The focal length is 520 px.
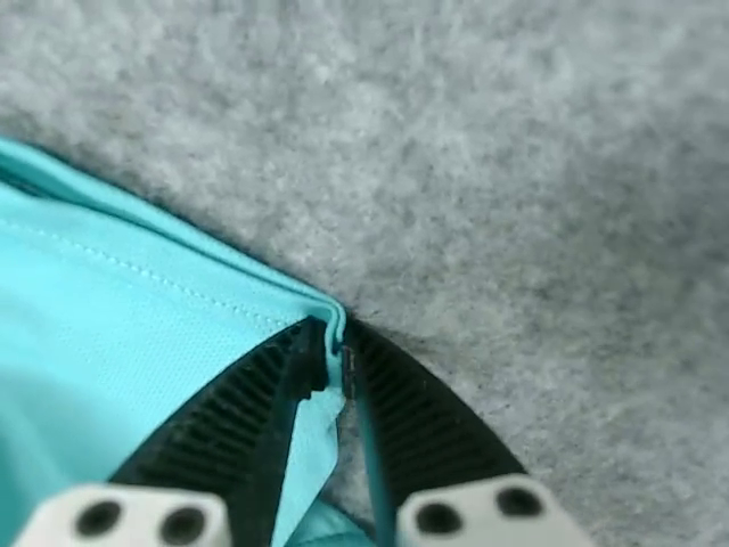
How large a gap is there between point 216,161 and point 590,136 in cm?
6.9

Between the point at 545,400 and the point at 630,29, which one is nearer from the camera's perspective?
the point at 630,29

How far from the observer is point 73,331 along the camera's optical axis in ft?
0.41

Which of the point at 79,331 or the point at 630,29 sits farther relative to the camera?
the point at 79,331

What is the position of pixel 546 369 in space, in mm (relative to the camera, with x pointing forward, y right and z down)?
(118, 43, 24)

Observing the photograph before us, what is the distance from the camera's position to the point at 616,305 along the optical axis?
10.6 centimetres

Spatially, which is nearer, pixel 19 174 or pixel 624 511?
pixel 19 174

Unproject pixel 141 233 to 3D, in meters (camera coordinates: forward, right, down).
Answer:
(0.108, -0.045, -0.007)

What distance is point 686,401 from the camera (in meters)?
0.12

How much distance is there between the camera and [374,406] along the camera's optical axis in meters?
0.10

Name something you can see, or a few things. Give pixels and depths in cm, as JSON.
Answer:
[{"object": "teal shirt", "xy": [125, 343], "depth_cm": 12.7}]

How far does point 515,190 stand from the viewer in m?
0.10

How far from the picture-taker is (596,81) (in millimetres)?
84

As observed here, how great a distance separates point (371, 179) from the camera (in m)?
0.10

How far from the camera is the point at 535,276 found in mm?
105

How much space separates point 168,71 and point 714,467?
6.01 inches

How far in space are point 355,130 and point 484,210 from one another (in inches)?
1.13

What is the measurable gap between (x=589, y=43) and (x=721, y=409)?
3.50 inches
